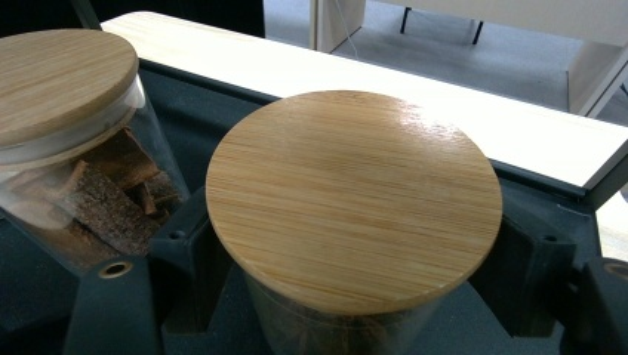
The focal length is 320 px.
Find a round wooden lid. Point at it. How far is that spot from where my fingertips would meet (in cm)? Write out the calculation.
Where the fingertips would meet: pixel (338, 196), depth ≈ 11.2 cm
Round wooden lid: pixel (354, 193), depth ≈ 6.1 cm
Forward = object depth - fingertip depth = 6.1 - 11.2 = -5.1 cm
Right of the fingertips ≈ -0.1 cm
Down from the fingertips ≈ -0.4 cm
Straight-line distance = √(forward² + right² + down²) = √((-5.1)² + (-0.1)² + (-0.4)²) = 5.1 cm
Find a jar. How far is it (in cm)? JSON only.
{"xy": [92, 185], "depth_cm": 10.8}
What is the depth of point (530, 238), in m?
0.062
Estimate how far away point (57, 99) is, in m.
0.092
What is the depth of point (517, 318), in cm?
6.6
